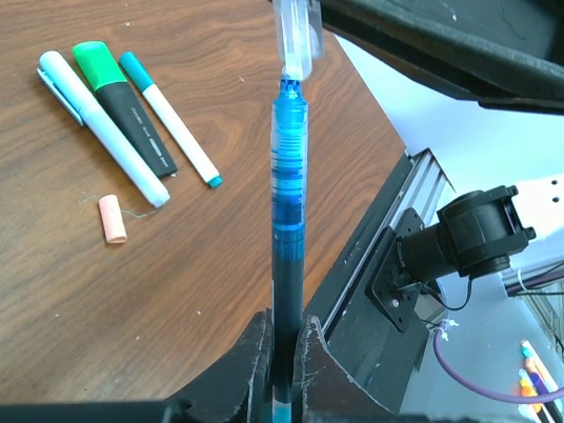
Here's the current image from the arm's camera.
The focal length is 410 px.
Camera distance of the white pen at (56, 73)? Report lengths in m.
Close to 0.26 m.

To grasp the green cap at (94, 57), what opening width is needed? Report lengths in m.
About 0.02 m across.

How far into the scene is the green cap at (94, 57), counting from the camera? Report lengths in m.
It's about 0.29 m away.

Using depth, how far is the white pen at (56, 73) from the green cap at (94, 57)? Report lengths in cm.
Straight line: 4 cm.

